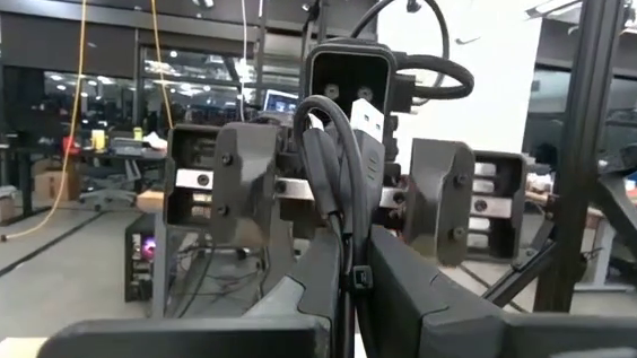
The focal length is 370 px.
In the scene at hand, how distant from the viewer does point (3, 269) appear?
2.342 meters

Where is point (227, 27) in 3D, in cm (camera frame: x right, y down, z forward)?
(-101.9, -169.4, 408.2)

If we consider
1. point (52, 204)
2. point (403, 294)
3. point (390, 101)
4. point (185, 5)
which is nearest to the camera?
point (403, 294)

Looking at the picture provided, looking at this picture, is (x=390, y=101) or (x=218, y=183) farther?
(x=390, y=101)

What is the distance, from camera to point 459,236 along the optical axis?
0.161 meters

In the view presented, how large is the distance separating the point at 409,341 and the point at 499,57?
13.967 feet

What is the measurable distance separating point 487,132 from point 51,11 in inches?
183.67

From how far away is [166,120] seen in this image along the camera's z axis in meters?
4.034

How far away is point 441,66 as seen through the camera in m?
0.199

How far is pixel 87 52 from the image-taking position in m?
3.791

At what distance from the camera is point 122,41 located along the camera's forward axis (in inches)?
152.25

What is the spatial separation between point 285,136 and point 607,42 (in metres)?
0.464

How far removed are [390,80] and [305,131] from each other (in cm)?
10.1

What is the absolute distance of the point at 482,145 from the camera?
3.831 m

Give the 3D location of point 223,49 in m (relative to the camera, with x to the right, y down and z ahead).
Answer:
(-1.074, -1.460, 4.100)

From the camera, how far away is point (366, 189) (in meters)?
0.102

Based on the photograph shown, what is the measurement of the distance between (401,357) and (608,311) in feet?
11.688

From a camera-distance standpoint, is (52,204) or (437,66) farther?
(52,204)

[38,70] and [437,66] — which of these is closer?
[437,66]

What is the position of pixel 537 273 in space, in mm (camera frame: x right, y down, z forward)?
(276, 120, 460)

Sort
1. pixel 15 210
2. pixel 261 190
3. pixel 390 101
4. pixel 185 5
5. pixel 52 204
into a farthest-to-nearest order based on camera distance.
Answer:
pixel 185 5 > pixel 52 204 > pixel 15 210 > pixel 390 101 > pixel 261 190

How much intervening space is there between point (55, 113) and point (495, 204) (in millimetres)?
3997

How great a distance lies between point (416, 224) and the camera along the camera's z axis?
16.3 cm
